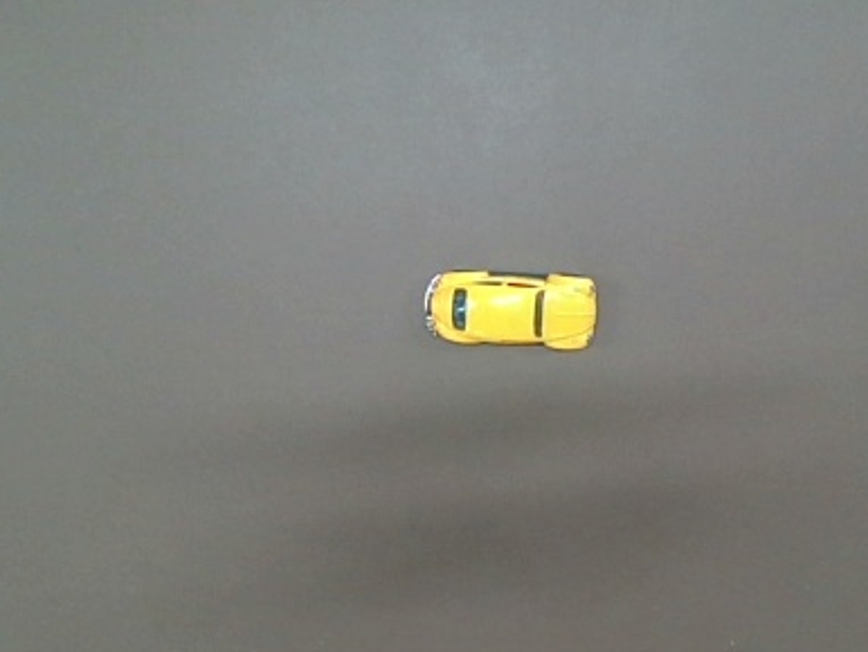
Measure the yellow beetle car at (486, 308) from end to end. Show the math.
True size ≈ 10.9 cm
Opposite edges: (425, 307), (596, 312)
Size in the image = √((596 - 425)² + (312 - 307)²) = 171 px
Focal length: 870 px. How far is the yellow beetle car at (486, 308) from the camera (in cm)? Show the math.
Distance = focal length × true size / size in the image = 870 × 10.9 / 171 = 55.5 cm
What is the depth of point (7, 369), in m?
0.577
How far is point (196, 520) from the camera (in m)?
0.597
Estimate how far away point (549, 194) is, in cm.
56.6
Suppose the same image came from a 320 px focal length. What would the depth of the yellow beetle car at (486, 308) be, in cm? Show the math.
Distance = focal length × true size / size in the image = 320 × 10.9 / 171 = 20.4 cm
